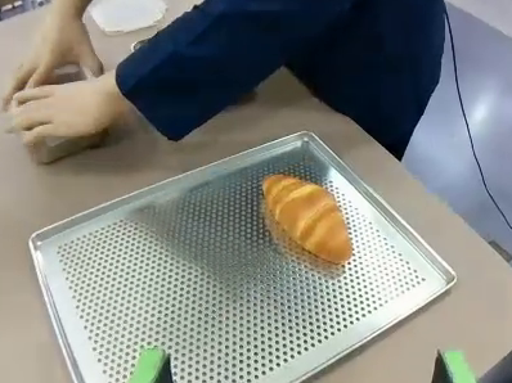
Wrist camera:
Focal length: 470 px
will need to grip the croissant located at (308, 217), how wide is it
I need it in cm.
7 cm
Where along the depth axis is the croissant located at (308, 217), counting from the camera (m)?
0.51 m
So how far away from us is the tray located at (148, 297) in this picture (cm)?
47 cm
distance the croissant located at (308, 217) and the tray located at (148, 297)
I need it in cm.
19 cm
